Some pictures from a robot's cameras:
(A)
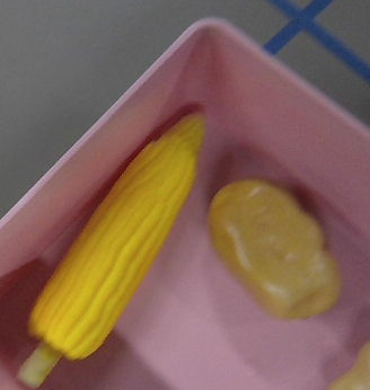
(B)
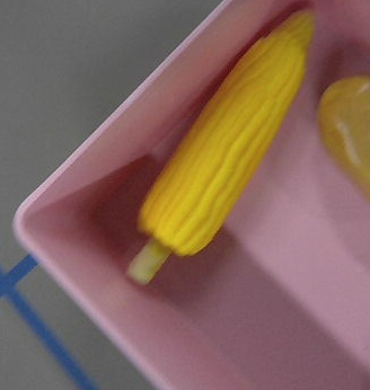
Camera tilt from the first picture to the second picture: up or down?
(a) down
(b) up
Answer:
(a)
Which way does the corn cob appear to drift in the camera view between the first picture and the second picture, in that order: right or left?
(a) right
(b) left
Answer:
(a)
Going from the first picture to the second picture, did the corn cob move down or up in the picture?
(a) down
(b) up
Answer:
(b)
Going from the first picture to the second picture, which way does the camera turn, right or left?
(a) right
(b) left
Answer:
(b)
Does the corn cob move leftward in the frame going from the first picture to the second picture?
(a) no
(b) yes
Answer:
(a)
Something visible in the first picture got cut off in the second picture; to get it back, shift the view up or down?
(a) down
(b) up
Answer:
(b)
